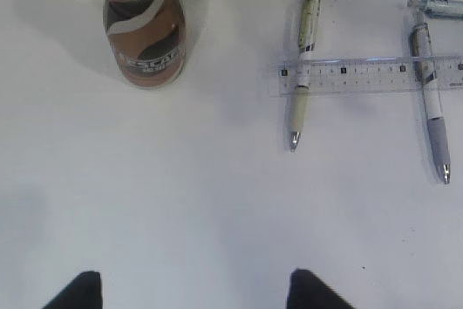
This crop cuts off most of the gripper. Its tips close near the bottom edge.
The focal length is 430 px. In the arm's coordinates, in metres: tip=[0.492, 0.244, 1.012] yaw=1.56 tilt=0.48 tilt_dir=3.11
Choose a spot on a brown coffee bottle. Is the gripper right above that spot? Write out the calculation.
Brown coffee bottle: at (144, 23)
Where the gripper would land: (187, 258)
Error right in the picture ≈ -0.028 m
Error up in the picture ≈ 0.148 m
Picture right, in the arm's axes = (cos(yaw), sin(yaw)) = (cos(1.56), sin(1.56)) = (0.011, 1.000)
Picture up, in the arm's axes = (-sin(yaw), cos(yaw)) = (-1.000, 0.011)
Move = error right × picture right + error up × picture up = -0.028 × (0.011, 1.000) + 0.148 × (-1.000, 0.011) = (-0.148, -0.026) m
Goal = tip + move = (0.492, 0.244) + (-0.148, -0.026) = (0.344, 0.218) m
Length of the move = √((-0.148)² + (-0.026)²) = 0.150 m
Lined up (within 0.02 m)? 0.150 ≥ 0.02, so no
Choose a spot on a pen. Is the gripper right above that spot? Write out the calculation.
Pen: at (310, 10)
Where the gripper would land: (187, 258)
Error right in the picture ≈ 0.105 m
Error up in the picture ≈ 0.212 m
Picture right, in the arm's axes = (cos(yaw), sin(yaw)) = (cos(1.56), sin(1.56)) = (0.011, 1.000)
Picture up, in the arm's axes = (-sin(yaw), cos(yaw)) = (-1.000, 0.011)
Move = error right × picture right + error up × picture up = 0.105 × (0.011, 1.000) + 0.212 × (-1.000, 0.011) = (-0.211, 0.107) m
Goal = tip + move = (0.492, 0.244) + (-0.211, 0.107) = (0.281, 0.351) m
Length of the move = √((-0.211)² + 0.107²) = 0.237 m
Lined up (within 0.02 m)? 0.237 ≥ 0.02, so no
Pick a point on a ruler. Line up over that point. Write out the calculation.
Ruler: at (380, 75)
Where the gripper would land: (187, 258)
Error right in the picture ≈ 0.164 m
Error up in the picture ≈ 0.156 m
Picture right, in the arm's axes = (cos(yaw), sin(yaw)) = (cos(1.56), sin(1.56)) = (0.011, 1.000)
Picture up, in the arm's axes = (-sin(yaw), cos(yaw)) = (-1.000, 0.011)
Move = error right × picture right + error up × picture up = 0.164 × (0.011, 1.000) + 0.156 × (-1.000, 0.011) = (-0.154, 0.166) m
Goal = tip + move = (0.492, 0.244) + (-0.154, 0.166) = (0.338, 0.410) m
Length of the move = √((-0.154)² + 0.166²) = 0.226 m
Already lined up (within 0.02 m)? 0.226 ≥ 0.02, so no
